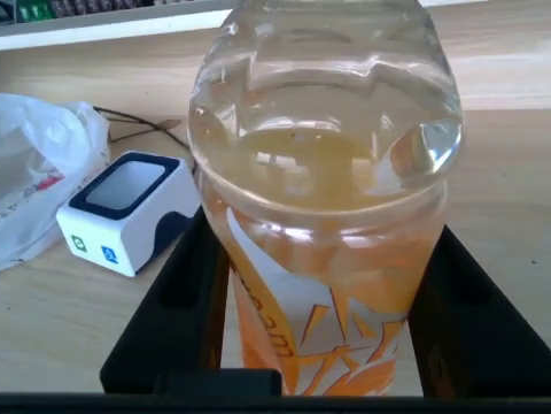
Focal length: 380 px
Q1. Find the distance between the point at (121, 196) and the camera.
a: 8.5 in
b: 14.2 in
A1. b

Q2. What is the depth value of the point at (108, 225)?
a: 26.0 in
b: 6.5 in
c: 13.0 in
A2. c

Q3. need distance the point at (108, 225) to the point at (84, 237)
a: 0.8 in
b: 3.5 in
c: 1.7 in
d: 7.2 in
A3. c

